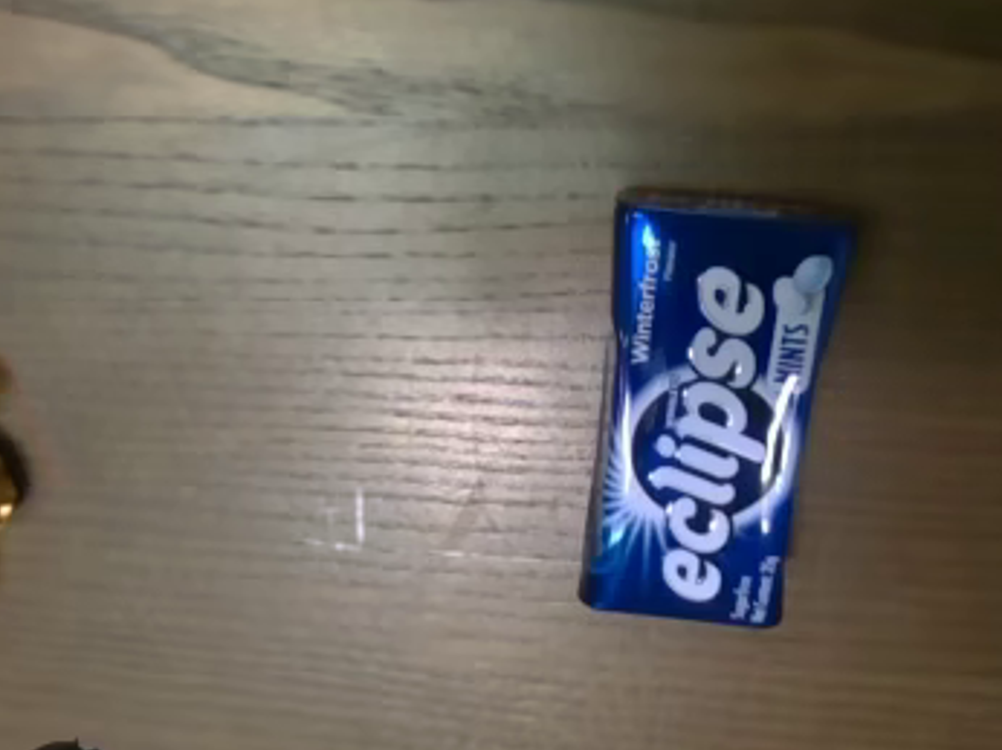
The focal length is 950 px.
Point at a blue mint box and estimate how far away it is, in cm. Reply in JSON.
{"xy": [731, 264], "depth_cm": 15.3}
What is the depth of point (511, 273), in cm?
17.9
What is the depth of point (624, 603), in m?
0.178
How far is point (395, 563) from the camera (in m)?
0.203
